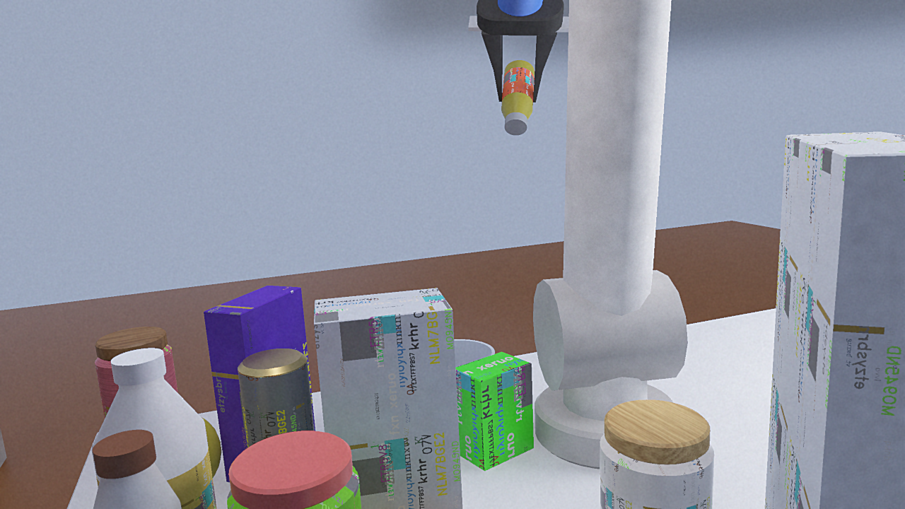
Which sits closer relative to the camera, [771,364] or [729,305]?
[771,364]

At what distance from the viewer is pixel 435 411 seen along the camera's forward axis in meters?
0.492

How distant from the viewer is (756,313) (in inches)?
38.64

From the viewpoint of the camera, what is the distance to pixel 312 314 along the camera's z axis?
383.0cm

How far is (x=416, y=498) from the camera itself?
0.503 m

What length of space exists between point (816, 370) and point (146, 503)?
0.349 metres

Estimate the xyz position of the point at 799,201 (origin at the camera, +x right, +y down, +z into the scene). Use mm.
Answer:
(199, -31, 370)

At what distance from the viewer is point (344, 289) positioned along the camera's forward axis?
4.363m

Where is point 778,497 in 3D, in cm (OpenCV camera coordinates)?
(21.3, 15.9, 42.1)

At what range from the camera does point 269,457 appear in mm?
398

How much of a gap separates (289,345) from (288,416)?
119mm

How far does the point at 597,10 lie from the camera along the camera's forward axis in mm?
495

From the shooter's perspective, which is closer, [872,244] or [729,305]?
[872,244]

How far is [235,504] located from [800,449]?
1.044 ft

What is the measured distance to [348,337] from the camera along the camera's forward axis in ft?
1.533

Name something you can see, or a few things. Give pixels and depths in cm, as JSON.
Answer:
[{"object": "jar", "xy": [655, 457], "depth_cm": 41.9}, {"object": "bottle", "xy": [517, 96], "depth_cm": 85.8}]

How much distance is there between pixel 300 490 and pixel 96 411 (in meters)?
2.691

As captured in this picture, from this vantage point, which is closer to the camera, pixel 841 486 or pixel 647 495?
pixel 841 486
